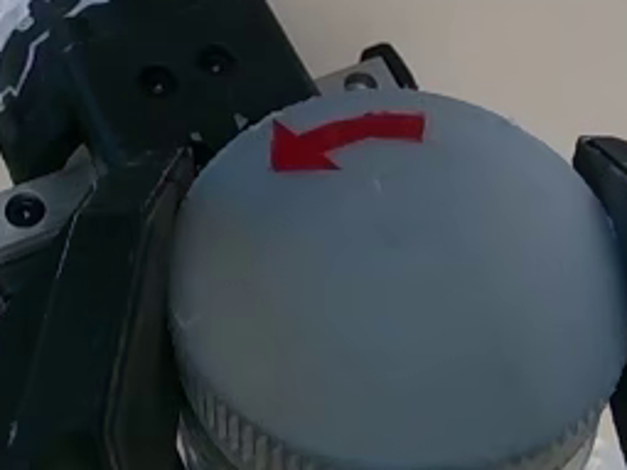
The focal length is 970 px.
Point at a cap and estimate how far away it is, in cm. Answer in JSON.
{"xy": [399, 271], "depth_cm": 9.9}
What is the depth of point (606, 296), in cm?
9.8
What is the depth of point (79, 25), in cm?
15.4
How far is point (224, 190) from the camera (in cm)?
10.6
